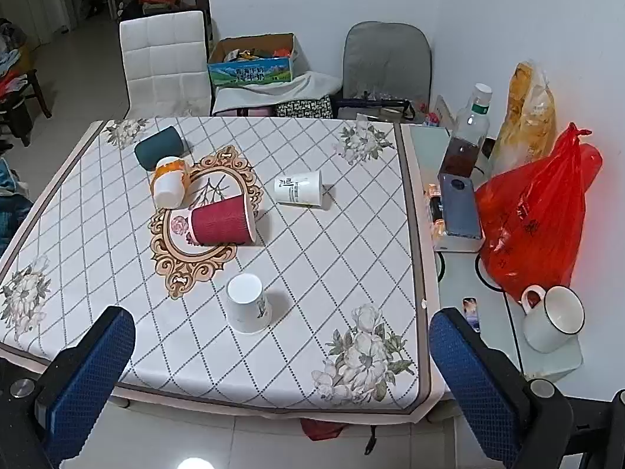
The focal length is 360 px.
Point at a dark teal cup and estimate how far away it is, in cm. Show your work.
Location: (160, 147)
Edge pixels: (137, 160), (182, 138)
Size in the image = √((182 − 137)² + (160 − 138)²) = 50 px
True size ≈ 11.6 cm
Depth = focal length × true size ÷ size in the image = 360 × 11.6 ÷ 50 = 83.5 cm
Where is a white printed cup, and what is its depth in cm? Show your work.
Location: (298, 188)
Edge pixels: (273, 187), (322, 187)
Size in the image = 322 − 273 = 49 px
True size ≈ 9.4 cm
Depth = focal length × true size ÷ size in the image = 360 × 9.4 ÷ 49 = 69.1 cm
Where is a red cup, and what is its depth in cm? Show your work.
Location: (223, 222)
Edge pixels: (215, 201), (224, 243)
Size in the image = √((224 − 215)² + (243 − 201)²) = 43 px
True size ≈ 7.5 cm
Depth = focal length × true size ÷ size in the image = 360 × 7.5 ÷ 43 = 62.8 cm
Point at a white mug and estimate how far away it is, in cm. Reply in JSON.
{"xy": [552, 318], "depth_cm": 45.8}
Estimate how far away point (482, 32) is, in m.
0.900
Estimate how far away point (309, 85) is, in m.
1.425
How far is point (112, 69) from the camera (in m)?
2.911
